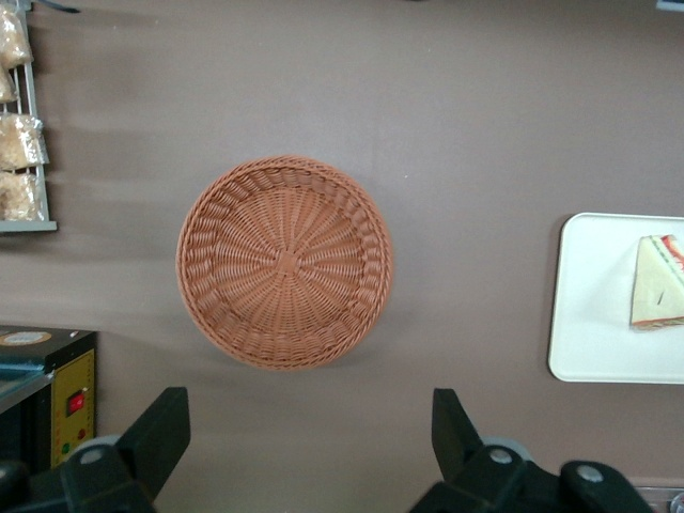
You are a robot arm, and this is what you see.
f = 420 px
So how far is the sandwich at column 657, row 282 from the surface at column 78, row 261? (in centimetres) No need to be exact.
~88 centimetres
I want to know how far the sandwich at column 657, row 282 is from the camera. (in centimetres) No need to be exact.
~64 centimetres
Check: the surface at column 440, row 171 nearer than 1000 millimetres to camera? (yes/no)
yes
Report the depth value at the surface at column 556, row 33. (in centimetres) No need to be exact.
~60 centimetres
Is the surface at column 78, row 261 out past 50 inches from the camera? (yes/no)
no
